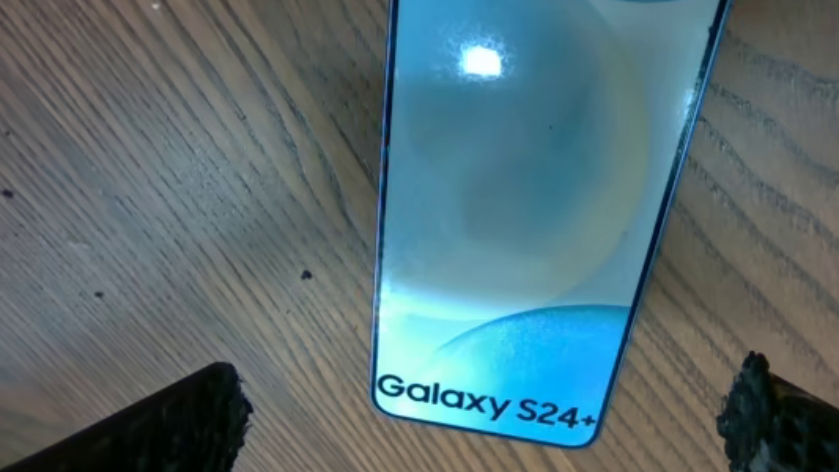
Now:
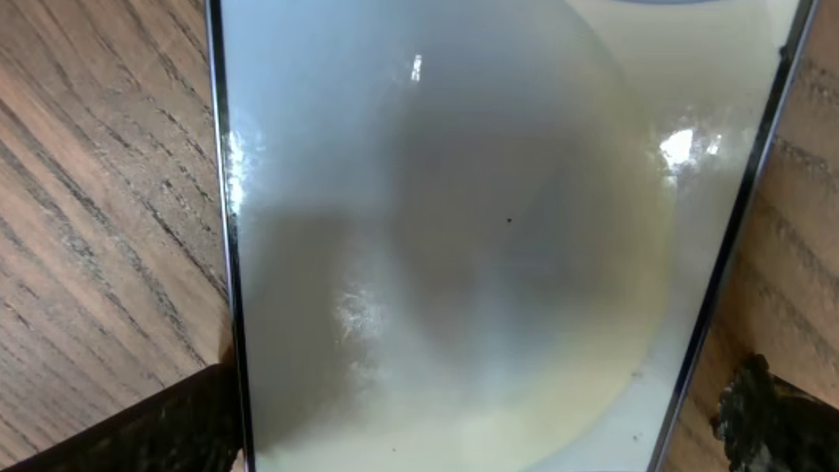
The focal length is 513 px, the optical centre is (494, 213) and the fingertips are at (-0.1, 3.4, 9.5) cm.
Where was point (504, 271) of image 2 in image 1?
[545, 163]
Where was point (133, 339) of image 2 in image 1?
[310, 205]
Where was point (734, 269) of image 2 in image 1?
[691, 171]
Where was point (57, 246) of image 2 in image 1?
[275, 140]
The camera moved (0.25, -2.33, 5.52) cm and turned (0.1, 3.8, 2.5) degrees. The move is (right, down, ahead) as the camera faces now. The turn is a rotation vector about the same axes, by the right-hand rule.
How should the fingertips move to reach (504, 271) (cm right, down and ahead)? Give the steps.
In image 1: (545, 163)
Lens distortion: small
Corrected for the turn = (545, 163) rotated by (-0.1, -3.8, -2.5) degrees = (509, 163)
Disparity in y = 163 - 271 = -108 px
Pixels from centre = 163 - 213 = -50 px
Depth = (focal length * move down - pixels from centre * move ahead) / disparity = (513 * (-2.33) - (-50) * 5.52) / (-108) = (-1195.29 - (-276)) / (-108) = -919.29 / (-108) = 8.5 cm
Right of the camera = (x - centre x) * depth / focal length = (504 - 494) * 8.5 / 513 = 0.2 cm
Down from the camera = (y - centre y) * depth / focal length = (271 - 213) * 8.5 / 513 = 1.0 cm
From the fingertips = (right, down, depth) - fingertips = (0.2, 1.0, 8.5) - (-0.1, 3.4, 9.5) = (0.3, -2.4, -1.0) cm
Would closing now pinch that exact spot? no
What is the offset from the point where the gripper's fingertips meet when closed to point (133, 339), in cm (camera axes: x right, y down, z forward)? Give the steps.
In image 1: (310, 205)
Lens distortion: small
Corrected for the turn = (310, 205) rotated by (-0.1, -3.8, -2.5) degrees = (270, 215)
Disparity in x = 270 - 133 = 137 px
Pixels from centre = 270 - 494 = -224 px
Depth = (focal length * move right - pixels from centre * move ahead) / disparity = (513 * 0.25 - (-224) * 5.52) / 137 = (128.25 - (-1236.48)) / 137 = 1364.73 / 137 = 10.0 cm
Right of the camera = (x - centre x) * depth / focal length = (133 - 494) * 10.0 / 513 = -7.0 cm
Down from the camera = (y - centre y) * depth / focal length = (339 - 213) * 10.0 / 513 = 2.5 cm
From the fingertips = (right, down, depth) - fingertips = (-7.0, 2.5, 10.0) - (-0.1, 3.4, 9.5) = (-6.9, -0.9, 0.5) cm
Would closing now pinch that exact spot? no
